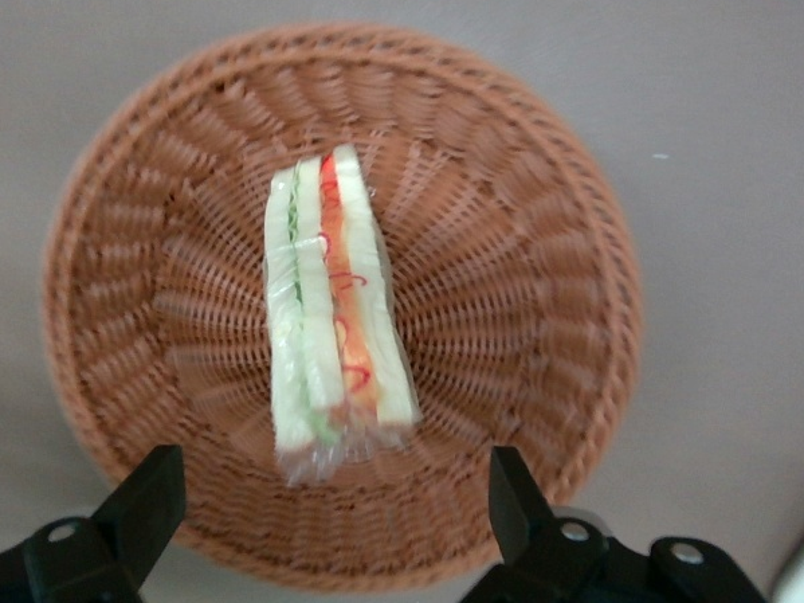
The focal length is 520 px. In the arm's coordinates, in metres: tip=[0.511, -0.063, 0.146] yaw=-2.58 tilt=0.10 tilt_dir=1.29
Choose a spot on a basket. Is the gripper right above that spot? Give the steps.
Basket: at (499, 216)
Spot straight below the gripper: (347, 428)
Gap right in the picture ≈ 0.068 m
Gap up in the picture ≈ 0.061 m
Picture right, in the arm's axes = (cos(yaw), sin(yaw)) = (cos(-2.58), sin(-2.58)) = (-0.846, -0.533)
Picture up, in the arm's axes = (-sin(yaw), cos(yaw)) = (0.533, -0.846)
Move = gap right × picture right + gap up × picture up = 0.068 × (-0.846, -0.533) + 0.061 × (0.533, -0.846) = (-0.025, -0.088) m
Target = tip + move = (0.511, -0.063) + (-0.025, -0.088) = (0.486, -0.151) m
Length of the move = √((-0.025)² + (-0.088)²) = 0.091 m
Lined up (within 0.02 m)? 0.091 ≥ 0.02, so no
